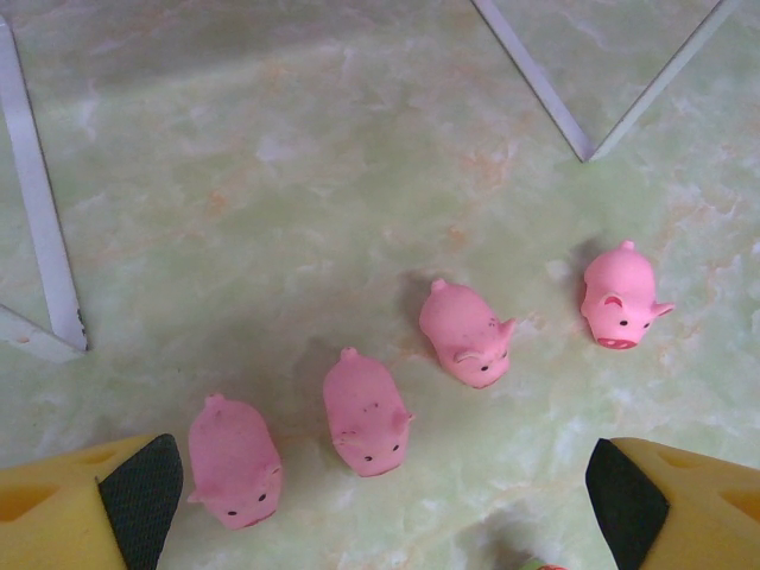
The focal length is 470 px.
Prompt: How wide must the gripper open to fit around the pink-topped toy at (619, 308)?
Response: 3.5 cm.

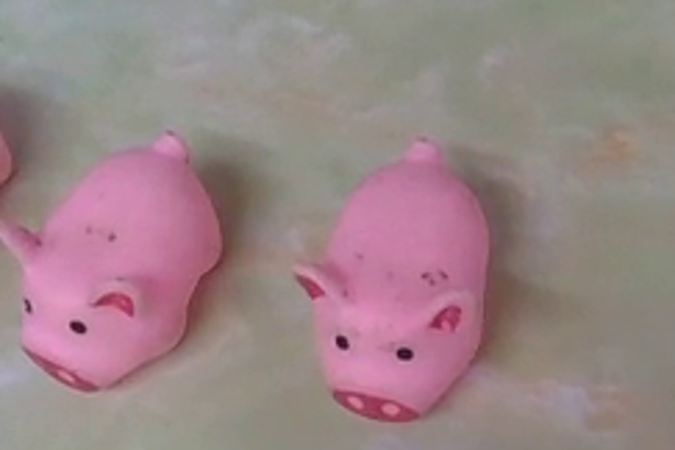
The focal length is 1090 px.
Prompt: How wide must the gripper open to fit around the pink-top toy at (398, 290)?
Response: 4.1 cm.

